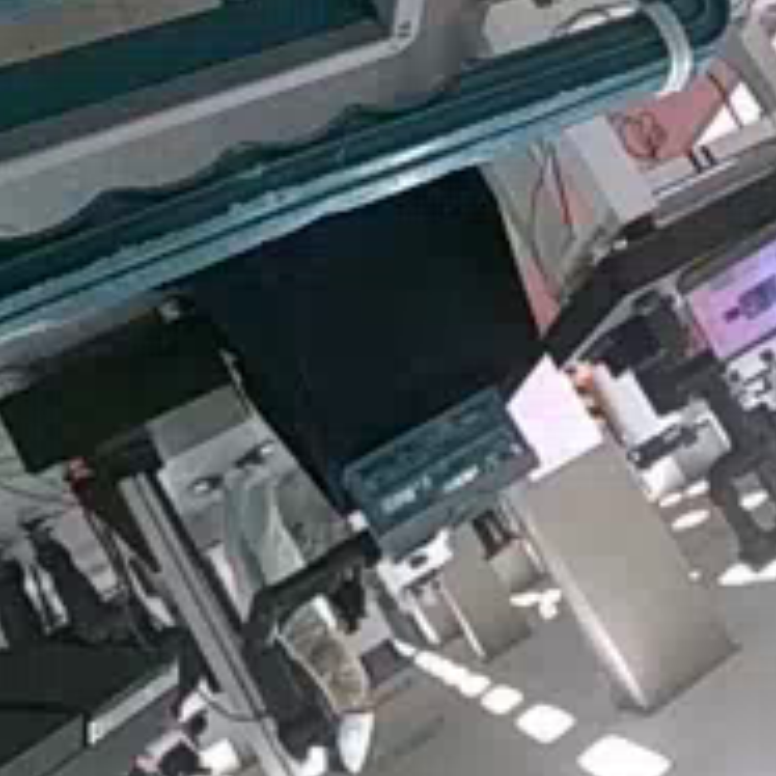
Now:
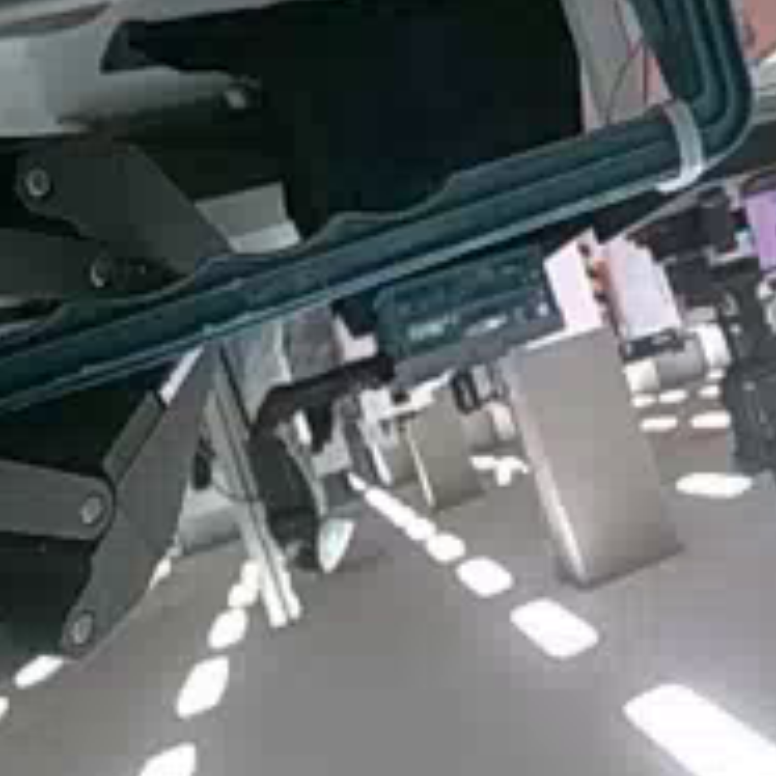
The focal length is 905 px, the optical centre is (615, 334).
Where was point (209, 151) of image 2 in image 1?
[153, 367]
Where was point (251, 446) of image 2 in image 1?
[247, 658]
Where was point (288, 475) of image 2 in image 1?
[292, 679]
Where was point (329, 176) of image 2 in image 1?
[268, 367]
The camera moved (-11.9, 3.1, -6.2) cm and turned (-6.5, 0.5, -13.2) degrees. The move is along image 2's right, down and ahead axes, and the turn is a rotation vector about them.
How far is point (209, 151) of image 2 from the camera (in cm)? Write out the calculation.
In image 1: (153, 367)
Lens distortion: small
With the camera's turn undone = (153, 367) rotated by (6.5, -0.5, 13.2) degrees = (155, 156)
Disparity in x = 155 - 209 = -54 px
Pixels from centre = 155 - 615 = -460 px
Depth = (focal length * move right - pixels from centre * move ahead) / disparity = (905 * (-11.9) - (-460) * (-6.2)) / (-54) = (-10769.5 - 2852) / (-54) = -13621.5 / (-54) = 252.2 cm
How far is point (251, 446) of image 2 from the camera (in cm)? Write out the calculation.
In image 1: (247, 658)
Lens distortion: small
With the camera's turn undone = (247, 658) rotated by (6.5, -0.5, 13.2) degrees = (197, 458)
Disparity in x = 197 - 251 = -54 px
Pixels from centre = 197 - 615 = -418 px
Depth = (focal length * move right - pixels from centre * move ahead) / disparity = (905 * (-11.9) - (-418) * (-6.2)) / (-54) = (-10769.5 - 2591.6) / (-54) = -13361.1 / (-54) = 247.4 cm
